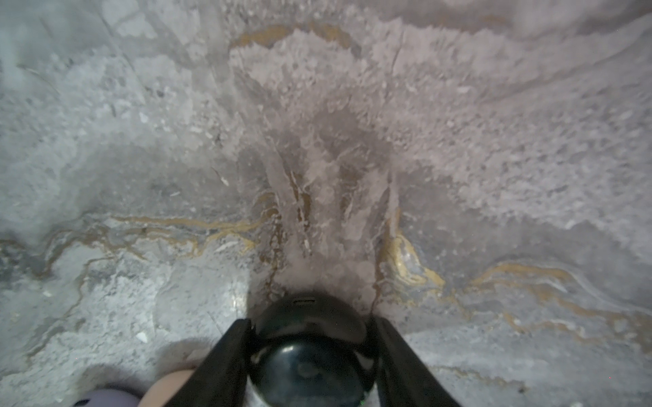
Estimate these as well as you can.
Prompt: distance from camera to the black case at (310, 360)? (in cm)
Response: That's 7.5 centimeters.

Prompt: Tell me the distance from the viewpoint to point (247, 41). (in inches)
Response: I'd say 2.7 inches.

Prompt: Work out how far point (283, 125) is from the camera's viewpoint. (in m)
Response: Roughly 0.075 meters.

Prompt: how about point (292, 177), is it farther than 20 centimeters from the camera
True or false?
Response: false

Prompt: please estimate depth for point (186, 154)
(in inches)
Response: Looks like 3.2 inches.

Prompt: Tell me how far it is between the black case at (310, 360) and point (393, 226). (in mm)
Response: My estimate is 51 millimeters.

